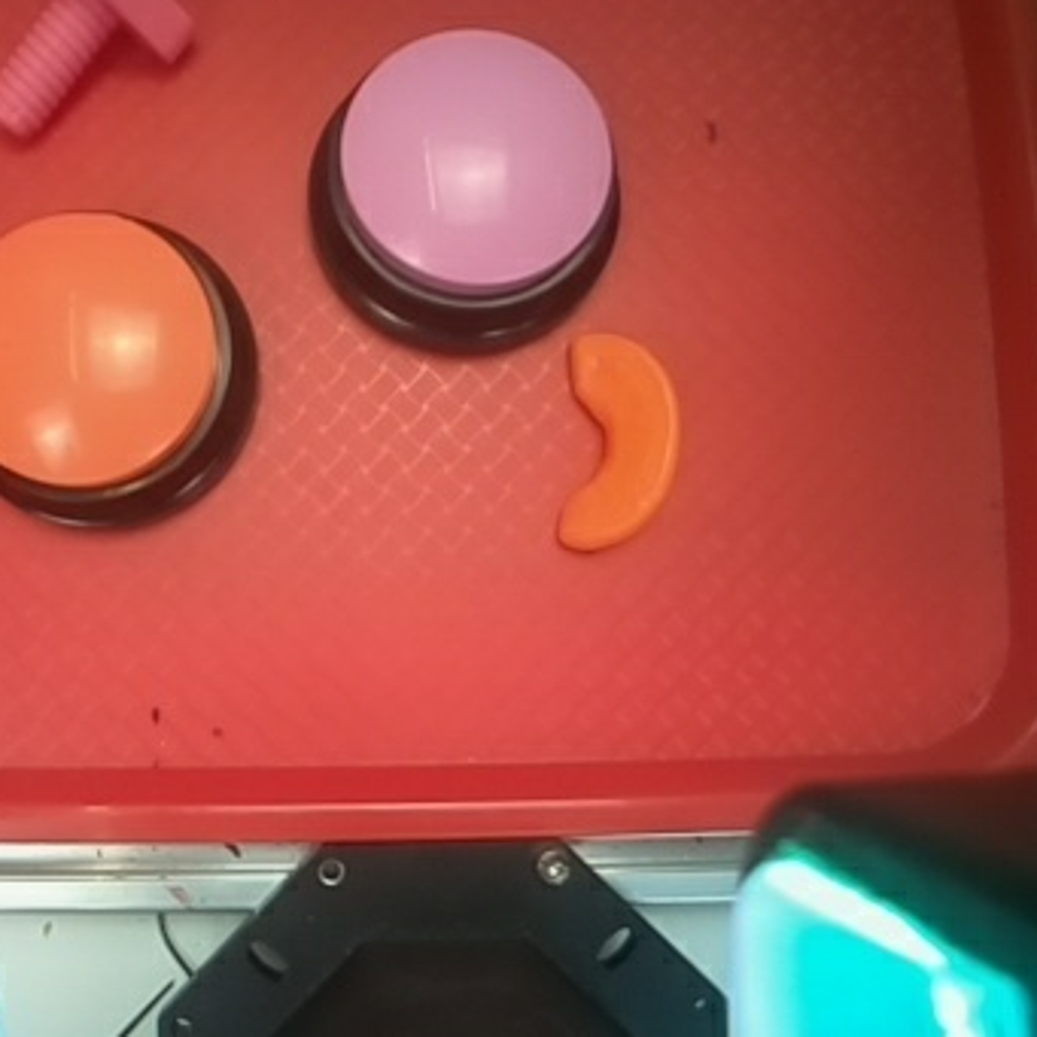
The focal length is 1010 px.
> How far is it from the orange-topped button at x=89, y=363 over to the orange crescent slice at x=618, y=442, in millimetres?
About 144mm, straight-line.
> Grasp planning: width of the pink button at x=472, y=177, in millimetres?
72mm, roughly.
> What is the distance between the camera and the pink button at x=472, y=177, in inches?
It's 10.0in away.
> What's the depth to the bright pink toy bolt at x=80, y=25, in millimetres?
Maybe 273mm.
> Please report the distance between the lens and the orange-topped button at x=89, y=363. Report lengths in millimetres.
Approximately 252mm.
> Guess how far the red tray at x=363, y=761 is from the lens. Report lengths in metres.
0.284m or so.
